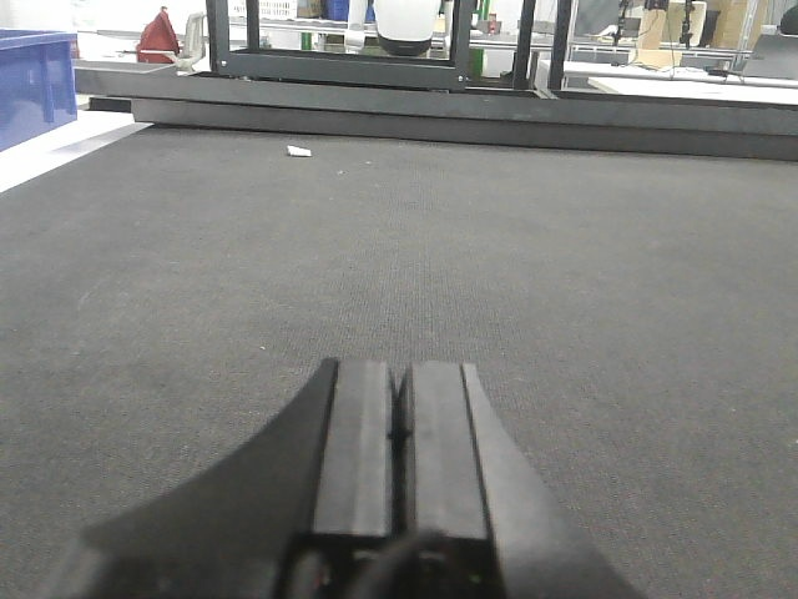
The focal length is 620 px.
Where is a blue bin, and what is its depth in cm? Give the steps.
Location: (31, 81)
Opposite edges: (38, 31), (38, 135)
Size in the image = 135 - 31 = 104 px
True size ~ 14.4 cm
Depth = focal length * true size / size in the image = 620 * 14.4 / 104 = 85.8 cm
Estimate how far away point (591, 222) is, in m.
0.67
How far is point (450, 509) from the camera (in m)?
0.08
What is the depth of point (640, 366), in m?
0.40
